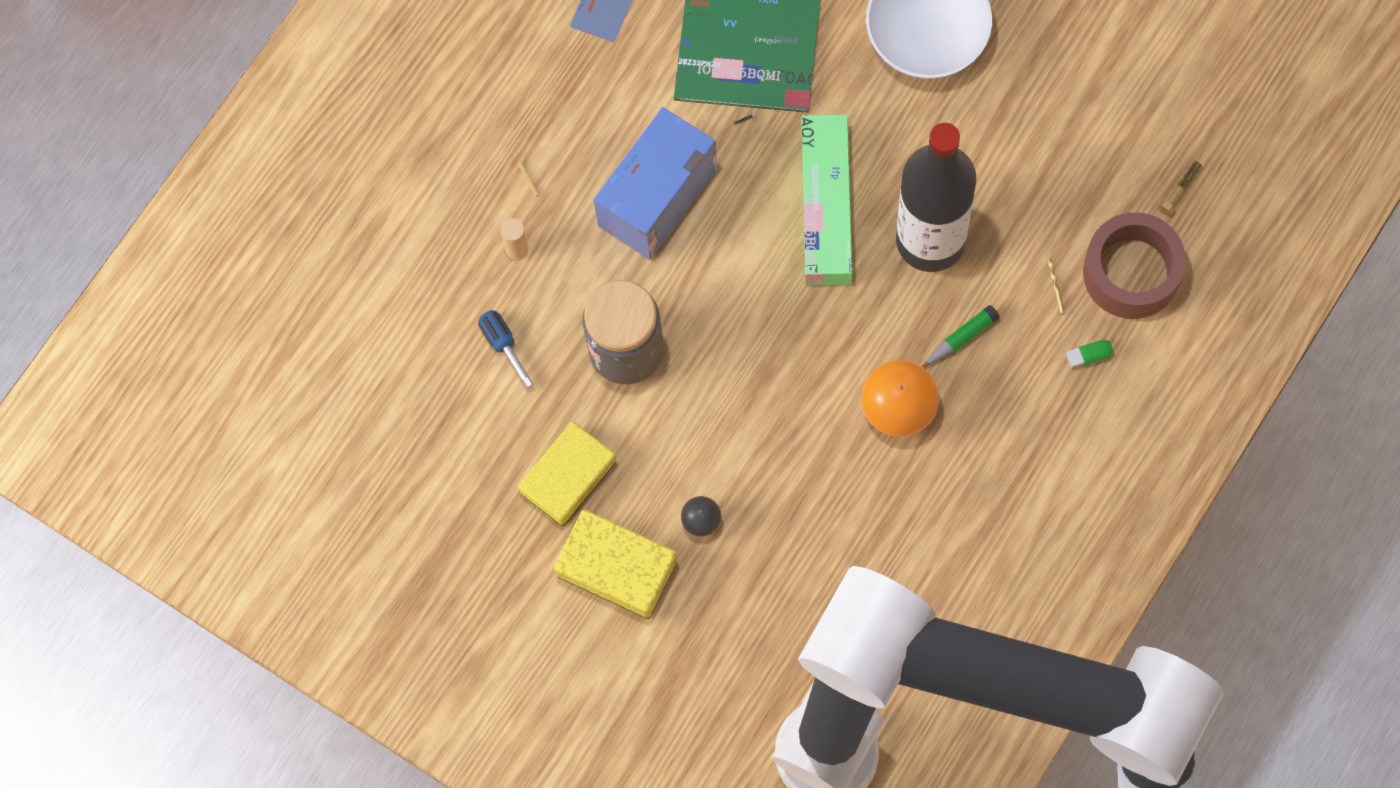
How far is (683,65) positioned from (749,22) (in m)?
0.09

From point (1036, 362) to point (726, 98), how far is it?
44.8 cm

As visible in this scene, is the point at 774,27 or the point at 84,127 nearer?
the point at 774,27

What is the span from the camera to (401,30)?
3.31 metres

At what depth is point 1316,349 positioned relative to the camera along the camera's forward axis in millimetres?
3856

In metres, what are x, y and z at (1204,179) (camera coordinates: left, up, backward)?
(-0.548, 0.233, -3.228)

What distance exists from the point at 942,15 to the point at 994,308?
1.145 ft

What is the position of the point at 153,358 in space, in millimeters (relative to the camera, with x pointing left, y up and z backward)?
(589, 38, -3204)

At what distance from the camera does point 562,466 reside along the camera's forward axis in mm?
3124

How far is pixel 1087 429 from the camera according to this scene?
315.1 centimetres

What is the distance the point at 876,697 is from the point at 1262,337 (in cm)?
95.5

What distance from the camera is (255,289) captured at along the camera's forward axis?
126.90 inches

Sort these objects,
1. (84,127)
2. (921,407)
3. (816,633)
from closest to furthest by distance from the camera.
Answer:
(816,633) < (921,407) < (84,127)

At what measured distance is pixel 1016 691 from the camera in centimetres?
242.7

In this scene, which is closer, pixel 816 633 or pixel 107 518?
pixel 816 633

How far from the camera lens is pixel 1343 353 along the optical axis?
12.643 ft

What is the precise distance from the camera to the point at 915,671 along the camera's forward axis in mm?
2411

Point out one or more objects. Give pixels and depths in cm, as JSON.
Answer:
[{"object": "sponge", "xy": [567, 473], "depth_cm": 312.2}, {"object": "ball", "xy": [701, 516], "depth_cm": 309.3}]
